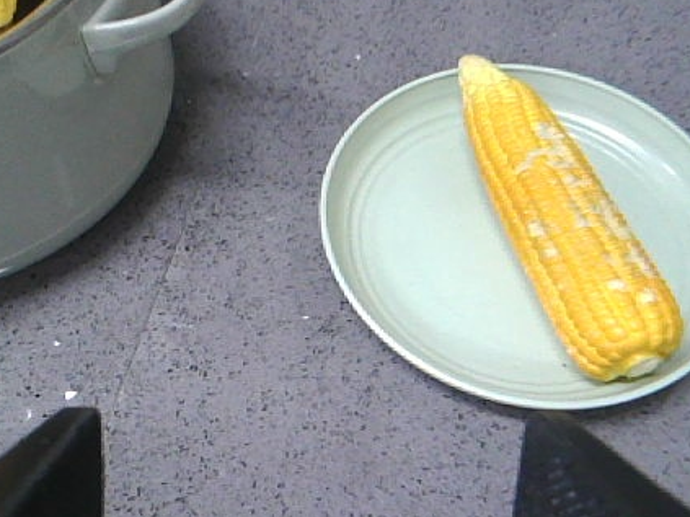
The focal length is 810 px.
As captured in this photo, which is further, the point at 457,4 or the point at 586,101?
the point at 457,4

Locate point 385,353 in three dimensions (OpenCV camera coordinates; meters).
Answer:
(0.019, 0.044, 0.370)

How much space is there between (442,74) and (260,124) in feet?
0.336

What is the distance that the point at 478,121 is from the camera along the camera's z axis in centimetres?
39.6

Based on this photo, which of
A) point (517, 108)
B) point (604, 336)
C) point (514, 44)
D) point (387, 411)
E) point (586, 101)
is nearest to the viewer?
point (604, 336)

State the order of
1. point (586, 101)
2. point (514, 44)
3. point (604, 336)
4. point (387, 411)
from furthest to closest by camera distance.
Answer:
point (514, 44) → point (586, 101) → point (387, 411) → point (604, 336)

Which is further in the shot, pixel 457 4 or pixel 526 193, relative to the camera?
pixel 457 4

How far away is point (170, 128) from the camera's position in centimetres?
44.4

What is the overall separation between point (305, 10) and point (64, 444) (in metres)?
0.439

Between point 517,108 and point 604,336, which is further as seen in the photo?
point 517,108

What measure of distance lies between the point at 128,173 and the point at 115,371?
0.092 meters

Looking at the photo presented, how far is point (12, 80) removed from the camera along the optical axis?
11.52 inches

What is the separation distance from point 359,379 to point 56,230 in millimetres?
150

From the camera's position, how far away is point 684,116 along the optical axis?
457 millimetres

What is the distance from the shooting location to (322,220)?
376mm

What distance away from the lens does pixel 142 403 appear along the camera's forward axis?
0.354m

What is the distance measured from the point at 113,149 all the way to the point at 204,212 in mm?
68

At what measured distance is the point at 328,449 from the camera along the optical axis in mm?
344

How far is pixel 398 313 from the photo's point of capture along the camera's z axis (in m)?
0.370

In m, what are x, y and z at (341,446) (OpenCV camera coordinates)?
(-0.001, 0.081, 0.345)

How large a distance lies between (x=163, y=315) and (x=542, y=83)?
9.15 inches

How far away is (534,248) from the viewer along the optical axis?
0.357 metres

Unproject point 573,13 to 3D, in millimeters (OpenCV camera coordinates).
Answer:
(139, -150, 504)
